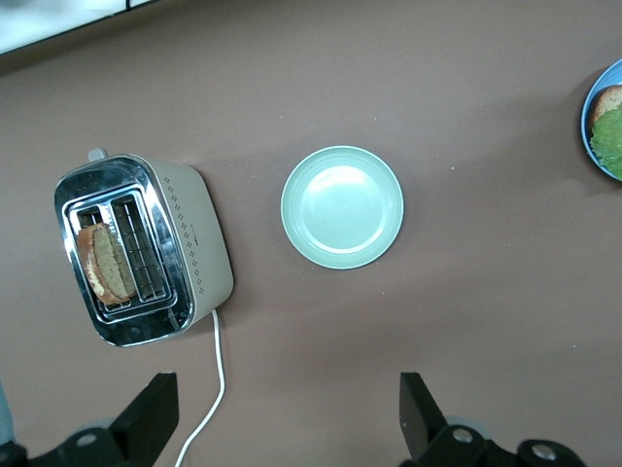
claw alignment to the toaster seen at column 154, row 203 = 0.194 m to the left, 0.077 m up
the slice seen at column 102, row 258 approach-axis distance ahead of gripper = 0.298 m
offset from gripper axis to the slice seen at column 102, row 258 = 0.251 m to the left, 0.011 m up
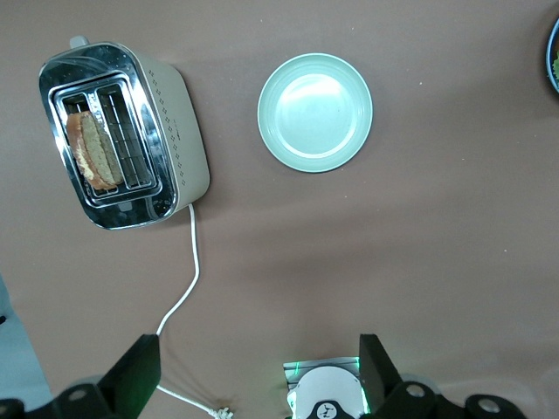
claw alignment to the slice seen at column 88, row 139 = 0.240 m to the left, 0.134 m up
the toaster seen at column 136, row 96 approach-axis distance ahead of gripper = 0.298 m
offset from gripper axis to the toaster seen at column 136, row 96 = 0.183 m to the left, 0.192 m up
